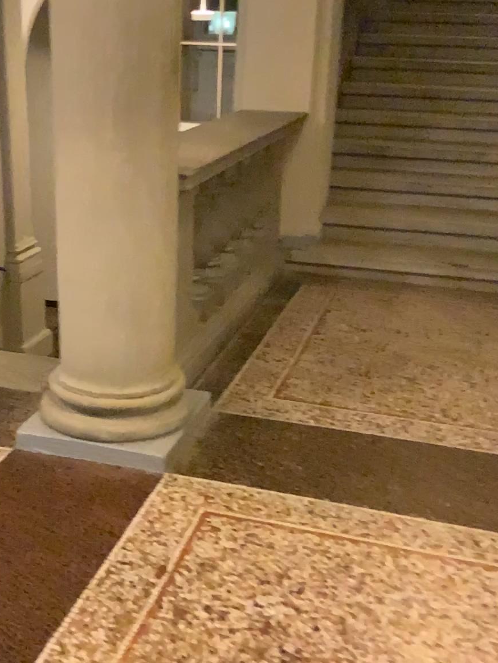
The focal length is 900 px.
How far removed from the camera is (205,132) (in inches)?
145

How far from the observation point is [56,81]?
260 cm

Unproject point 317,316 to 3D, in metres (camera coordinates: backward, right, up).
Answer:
(-4.41, 0.33, 0.07)

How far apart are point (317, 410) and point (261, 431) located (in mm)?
290

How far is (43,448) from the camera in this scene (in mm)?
2929

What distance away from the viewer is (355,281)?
4969 millimetres

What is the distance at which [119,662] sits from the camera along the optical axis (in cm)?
202

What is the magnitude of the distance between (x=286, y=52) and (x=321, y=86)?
266 millimetres

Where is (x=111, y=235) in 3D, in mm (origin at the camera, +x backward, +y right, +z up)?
(-2725, -416, 292)

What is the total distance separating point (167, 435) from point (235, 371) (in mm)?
801

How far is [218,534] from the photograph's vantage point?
2.53 meters

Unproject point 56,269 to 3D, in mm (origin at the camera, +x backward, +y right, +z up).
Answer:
(-2782, -599, 193)

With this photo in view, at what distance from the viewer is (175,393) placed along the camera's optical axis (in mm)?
2957

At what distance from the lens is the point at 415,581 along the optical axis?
237 cm

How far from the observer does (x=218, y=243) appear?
395 cm

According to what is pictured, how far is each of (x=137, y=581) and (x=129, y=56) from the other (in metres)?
1.45
